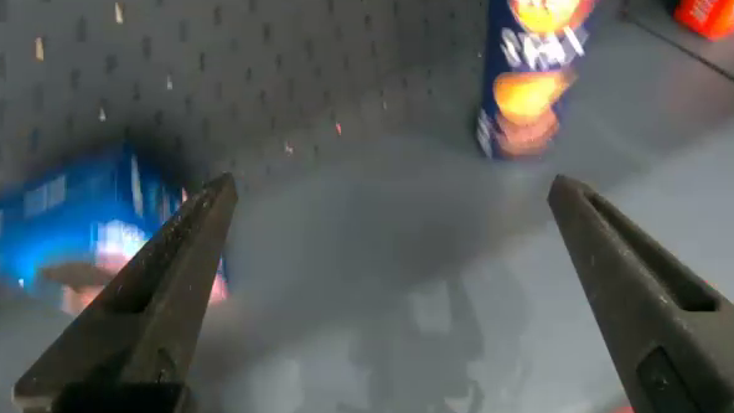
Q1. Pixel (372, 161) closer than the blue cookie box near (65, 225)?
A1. No

